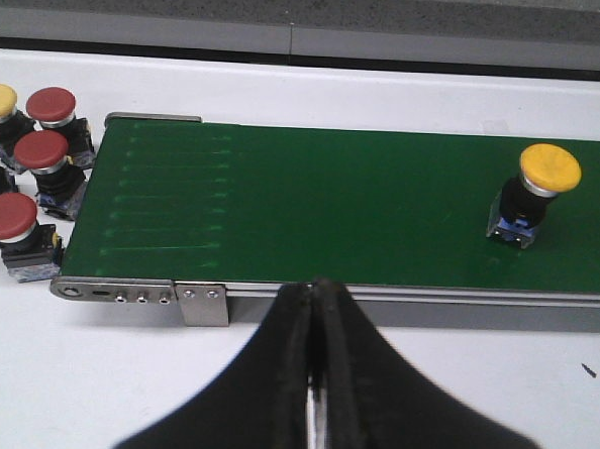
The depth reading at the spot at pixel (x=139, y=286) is 13.0 inches.
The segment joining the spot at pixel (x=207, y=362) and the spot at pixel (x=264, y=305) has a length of 2.4 inches.
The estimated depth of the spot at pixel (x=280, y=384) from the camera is 2.9 inches.
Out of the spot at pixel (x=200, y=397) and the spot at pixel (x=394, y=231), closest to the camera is the spot at pixel (x=200, y=397).
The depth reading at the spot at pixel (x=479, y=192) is 15.5 inches.
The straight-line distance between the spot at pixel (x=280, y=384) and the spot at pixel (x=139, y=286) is 10.9 inches.
